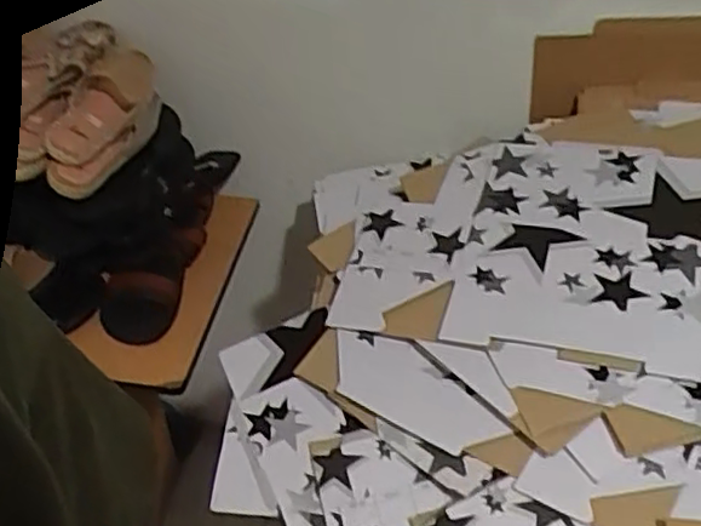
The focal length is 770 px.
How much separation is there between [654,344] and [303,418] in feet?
1.302

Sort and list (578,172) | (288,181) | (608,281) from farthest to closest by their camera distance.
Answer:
(288,181)
(578,172)
(608,281)

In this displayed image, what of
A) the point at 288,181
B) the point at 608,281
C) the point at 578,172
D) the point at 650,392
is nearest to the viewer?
the point at 650,392

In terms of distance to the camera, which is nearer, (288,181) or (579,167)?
(579,167)

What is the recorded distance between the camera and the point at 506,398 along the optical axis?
83.0cm

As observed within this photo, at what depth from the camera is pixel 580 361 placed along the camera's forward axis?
2.706 feet

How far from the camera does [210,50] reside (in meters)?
1.481

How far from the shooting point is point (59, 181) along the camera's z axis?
3.338 ft

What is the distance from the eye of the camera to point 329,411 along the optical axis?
90.1 cm

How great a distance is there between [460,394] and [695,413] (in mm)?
238

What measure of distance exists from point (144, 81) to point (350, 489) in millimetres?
650

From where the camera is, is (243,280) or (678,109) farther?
(243,280)

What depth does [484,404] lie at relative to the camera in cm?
83.8

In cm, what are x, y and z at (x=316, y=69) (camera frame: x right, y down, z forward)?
(-6.0, -33.9, 135.9)

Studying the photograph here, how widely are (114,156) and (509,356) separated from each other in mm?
611

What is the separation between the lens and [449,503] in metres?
0.796

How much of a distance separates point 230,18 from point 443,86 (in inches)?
19.47

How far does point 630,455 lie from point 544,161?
0.433m

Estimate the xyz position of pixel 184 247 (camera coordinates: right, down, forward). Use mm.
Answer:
(-247, -23, 1152)

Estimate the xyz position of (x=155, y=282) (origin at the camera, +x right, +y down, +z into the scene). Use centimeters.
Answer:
(-27.6, 2.8, 109.8)

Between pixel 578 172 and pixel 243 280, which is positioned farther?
pixel 243 280

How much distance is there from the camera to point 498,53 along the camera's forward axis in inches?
41.54

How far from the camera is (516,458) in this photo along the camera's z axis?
79.6 cm
